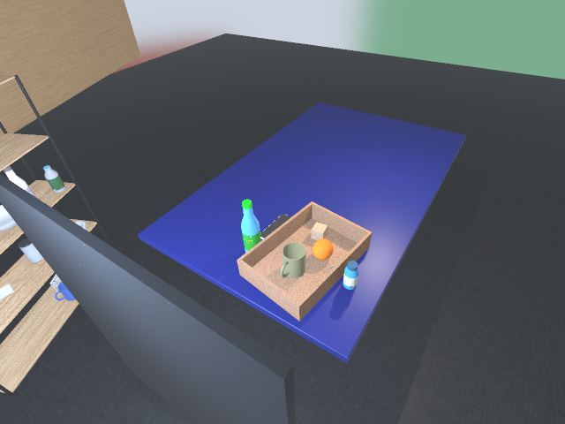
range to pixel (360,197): 1.38 meters
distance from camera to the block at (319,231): 1.17 meters
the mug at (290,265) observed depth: 1.04 meters
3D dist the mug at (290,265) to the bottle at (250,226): 0.18 meters
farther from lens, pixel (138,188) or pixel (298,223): pixel (138,188)
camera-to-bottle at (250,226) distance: 1.05 meters
